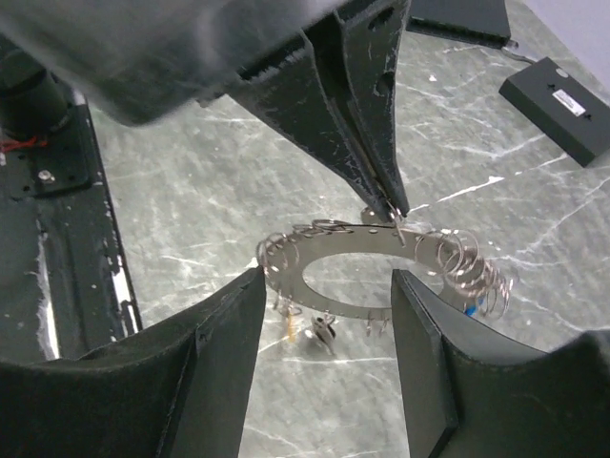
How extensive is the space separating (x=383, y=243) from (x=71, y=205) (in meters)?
0.358

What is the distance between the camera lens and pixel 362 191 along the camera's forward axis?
0.169m

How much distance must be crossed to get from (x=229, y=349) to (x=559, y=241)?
0.471 metres

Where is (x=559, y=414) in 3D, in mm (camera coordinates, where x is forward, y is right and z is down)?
(37, 24, 18)

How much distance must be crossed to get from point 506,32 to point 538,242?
348 mm

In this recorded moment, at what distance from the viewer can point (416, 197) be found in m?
0.468

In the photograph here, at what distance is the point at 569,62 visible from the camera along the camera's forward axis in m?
0.610

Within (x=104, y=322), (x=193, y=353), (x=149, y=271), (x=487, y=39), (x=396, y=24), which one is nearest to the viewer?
(x=193, y=353)

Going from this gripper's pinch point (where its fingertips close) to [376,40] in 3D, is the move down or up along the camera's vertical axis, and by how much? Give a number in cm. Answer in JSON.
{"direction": "up", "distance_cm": 7.1}

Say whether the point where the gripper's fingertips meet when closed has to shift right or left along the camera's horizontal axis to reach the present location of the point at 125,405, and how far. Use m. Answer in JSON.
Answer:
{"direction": "left", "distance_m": 0.032}

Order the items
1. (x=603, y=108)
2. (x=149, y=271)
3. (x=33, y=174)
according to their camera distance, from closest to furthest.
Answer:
(x=149, y=271) → (x=33, y=174) → (x=603, y=108)

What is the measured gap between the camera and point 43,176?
432 mm

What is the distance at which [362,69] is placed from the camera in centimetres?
12.3

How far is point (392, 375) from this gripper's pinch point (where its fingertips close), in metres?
0.260

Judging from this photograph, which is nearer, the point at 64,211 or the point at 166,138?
the point at 64,211

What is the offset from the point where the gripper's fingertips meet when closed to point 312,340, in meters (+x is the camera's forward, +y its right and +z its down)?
(0.234, -0.002, 0.084)

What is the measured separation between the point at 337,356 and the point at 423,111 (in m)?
0.339

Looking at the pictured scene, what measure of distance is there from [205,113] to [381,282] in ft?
0.946

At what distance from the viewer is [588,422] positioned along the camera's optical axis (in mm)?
33

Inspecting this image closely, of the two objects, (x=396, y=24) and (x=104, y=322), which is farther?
(x=104, y=322)

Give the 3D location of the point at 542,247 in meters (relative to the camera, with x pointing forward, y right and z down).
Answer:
(0.448, 0.272, 0.021)

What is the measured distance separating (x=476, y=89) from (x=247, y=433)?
1.691 ft

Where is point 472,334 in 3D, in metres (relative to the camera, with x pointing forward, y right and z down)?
(0.081, 0.034, 0.021)

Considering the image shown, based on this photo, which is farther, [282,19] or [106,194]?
[106,194]

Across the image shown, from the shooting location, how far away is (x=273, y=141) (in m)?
0.491

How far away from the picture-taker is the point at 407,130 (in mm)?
516

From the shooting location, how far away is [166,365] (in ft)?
0.233
